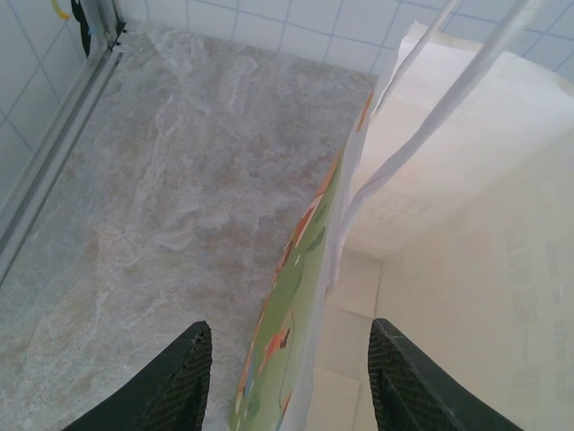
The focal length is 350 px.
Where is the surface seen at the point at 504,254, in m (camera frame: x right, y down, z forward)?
(0.139, 0.024, 0.221)

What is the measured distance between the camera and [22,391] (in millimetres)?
298

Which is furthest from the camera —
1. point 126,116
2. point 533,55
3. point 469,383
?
point 533,55

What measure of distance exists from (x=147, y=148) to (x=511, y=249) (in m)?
0.387

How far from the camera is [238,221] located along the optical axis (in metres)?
0.402

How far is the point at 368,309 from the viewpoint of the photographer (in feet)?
1.243

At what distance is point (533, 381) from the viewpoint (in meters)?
0.179

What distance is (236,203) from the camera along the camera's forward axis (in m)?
0.412

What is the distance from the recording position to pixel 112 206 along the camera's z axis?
38.5 centimetres

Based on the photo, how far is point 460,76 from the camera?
177 millimetres

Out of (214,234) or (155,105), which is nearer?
(214,234)

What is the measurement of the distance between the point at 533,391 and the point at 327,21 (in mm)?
504

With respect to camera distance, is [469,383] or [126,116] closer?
[469,383]

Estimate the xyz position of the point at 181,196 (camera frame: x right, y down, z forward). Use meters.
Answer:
(-0.120, -0.024, 0.405)

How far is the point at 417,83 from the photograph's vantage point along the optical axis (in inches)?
7.70

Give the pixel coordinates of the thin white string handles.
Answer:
[430,122]

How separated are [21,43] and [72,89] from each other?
0.100 metres

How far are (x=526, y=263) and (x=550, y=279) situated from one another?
19 mm
